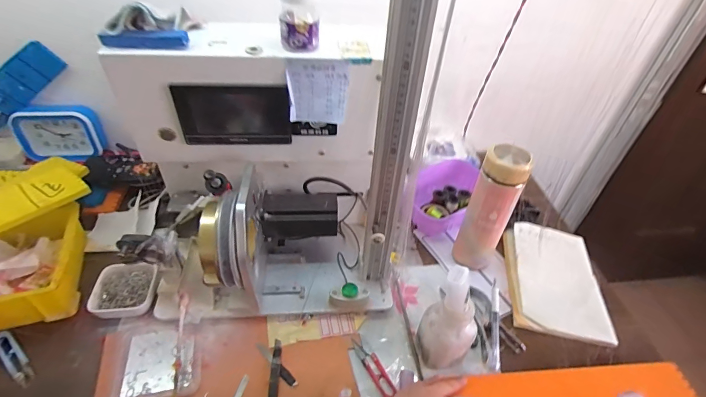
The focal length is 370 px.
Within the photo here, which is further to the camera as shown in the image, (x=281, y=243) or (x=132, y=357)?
(x=281, y=243)

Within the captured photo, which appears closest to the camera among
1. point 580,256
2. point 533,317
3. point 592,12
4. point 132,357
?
point 132,357

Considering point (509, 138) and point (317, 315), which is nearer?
point (317, 315)

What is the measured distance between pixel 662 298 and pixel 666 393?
1.185m

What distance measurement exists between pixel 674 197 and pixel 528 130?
2.006 ft

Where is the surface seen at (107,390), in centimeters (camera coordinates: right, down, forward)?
(-30.7, 24.0, 46.8)

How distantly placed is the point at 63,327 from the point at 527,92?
37.60 inches

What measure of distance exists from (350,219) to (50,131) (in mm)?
598

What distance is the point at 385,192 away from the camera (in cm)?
47.1

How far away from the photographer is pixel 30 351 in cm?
50.2

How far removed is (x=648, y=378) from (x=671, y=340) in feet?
3.905

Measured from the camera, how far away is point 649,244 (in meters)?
1.276

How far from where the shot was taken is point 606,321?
0.573 meters

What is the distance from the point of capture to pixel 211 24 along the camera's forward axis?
477 millimetres

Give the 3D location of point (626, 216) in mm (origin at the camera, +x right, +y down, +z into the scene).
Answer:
(863, 56, 1180)

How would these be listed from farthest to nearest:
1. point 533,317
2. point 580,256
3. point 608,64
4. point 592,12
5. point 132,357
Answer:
point 608,64 → point 592,12 → point 580,256 → point 533,317 → point 132,357

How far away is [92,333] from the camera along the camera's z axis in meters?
0.518

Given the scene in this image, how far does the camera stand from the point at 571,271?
639mm

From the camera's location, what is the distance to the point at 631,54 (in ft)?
2.594

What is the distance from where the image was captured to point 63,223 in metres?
0.594

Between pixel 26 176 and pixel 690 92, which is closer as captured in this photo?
pixel 26 176

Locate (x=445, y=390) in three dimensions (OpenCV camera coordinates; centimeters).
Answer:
(11.1, 22.9, 44.7)

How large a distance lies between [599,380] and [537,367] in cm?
7.6
